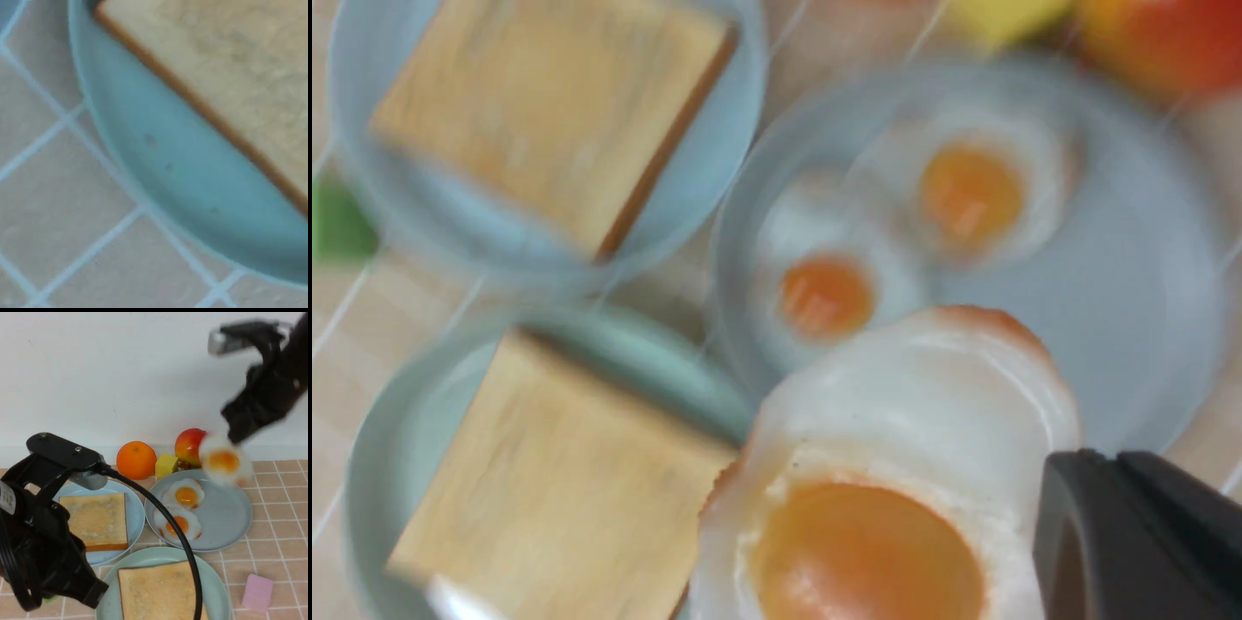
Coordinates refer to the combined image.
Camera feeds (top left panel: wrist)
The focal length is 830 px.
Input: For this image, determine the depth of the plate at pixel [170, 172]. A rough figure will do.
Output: 29 cm
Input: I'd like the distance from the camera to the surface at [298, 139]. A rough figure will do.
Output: 27 cm
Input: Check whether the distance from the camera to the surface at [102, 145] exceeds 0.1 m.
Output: yes
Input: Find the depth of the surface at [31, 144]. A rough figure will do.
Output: 29 cm
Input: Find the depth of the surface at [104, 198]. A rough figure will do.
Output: 29 cm
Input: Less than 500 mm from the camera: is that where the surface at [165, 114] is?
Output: yes
